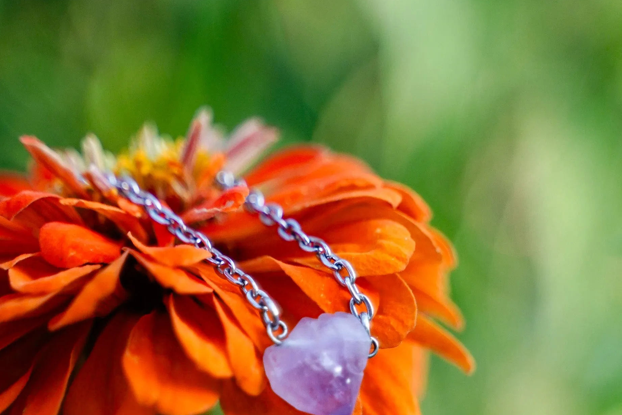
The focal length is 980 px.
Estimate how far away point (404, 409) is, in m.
0.131
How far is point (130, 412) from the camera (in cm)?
11.6
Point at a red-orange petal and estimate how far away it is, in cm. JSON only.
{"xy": [107, 402], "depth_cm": 11.9}
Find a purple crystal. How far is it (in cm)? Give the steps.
Pixel: (321, 365)
Edges: (292, 405), (355, 318)
Size in the image = √((355 − 292)² + (405 − 318)²) = 107 px
Real size ≈ 1.3 cm
Depth = focal length × real size ÷ size in the image = 980 × 1.3 ÷ 107 = 11.9 cm
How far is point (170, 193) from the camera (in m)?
0.158
